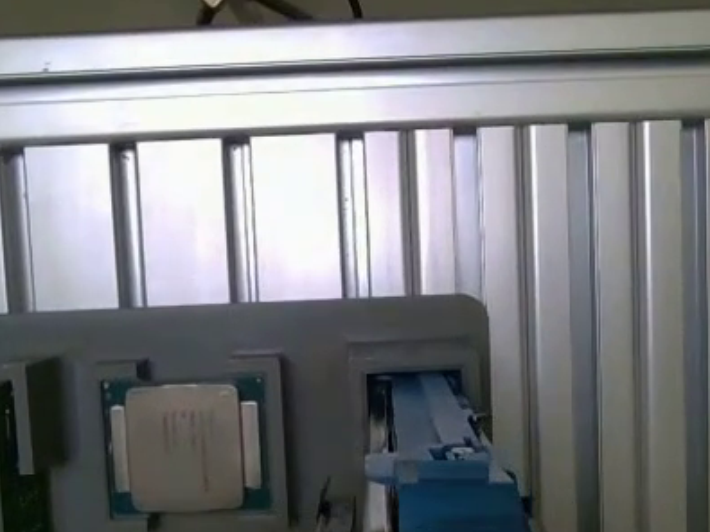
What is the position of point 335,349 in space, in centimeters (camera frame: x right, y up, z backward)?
(-0.7, -2.8, -23.9)

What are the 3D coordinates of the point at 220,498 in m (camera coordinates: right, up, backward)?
(-0.044, -0.075, -0.227)

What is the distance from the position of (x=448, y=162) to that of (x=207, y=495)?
13.7 centimetres

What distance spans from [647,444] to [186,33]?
0.216 metres

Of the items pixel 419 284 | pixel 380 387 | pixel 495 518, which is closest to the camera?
pixel 495 518

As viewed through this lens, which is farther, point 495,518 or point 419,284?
point 419,284

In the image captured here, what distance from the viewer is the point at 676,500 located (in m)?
0.245

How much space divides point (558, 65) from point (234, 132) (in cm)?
11.4

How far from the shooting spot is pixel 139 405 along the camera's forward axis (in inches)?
8.86

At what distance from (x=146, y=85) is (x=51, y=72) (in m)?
0.032

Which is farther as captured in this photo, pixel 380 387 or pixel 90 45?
pixel 90 45

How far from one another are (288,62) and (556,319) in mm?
128

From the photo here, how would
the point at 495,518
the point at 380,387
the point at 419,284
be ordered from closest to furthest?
the point at 495,518, the point at 380,387, the point at 419,284

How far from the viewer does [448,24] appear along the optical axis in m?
0.248

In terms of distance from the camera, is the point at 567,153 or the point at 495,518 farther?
the point at 567,153

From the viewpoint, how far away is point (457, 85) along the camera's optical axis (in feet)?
0.813

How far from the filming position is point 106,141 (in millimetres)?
249

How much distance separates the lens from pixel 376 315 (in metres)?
0.241

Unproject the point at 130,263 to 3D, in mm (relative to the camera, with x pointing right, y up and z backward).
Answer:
(-78, 1, -250)

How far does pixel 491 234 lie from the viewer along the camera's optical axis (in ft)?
0.812

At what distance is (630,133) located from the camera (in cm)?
24.9

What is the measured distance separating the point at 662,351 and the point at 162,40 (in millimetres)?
204

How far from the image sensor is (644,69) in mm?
250
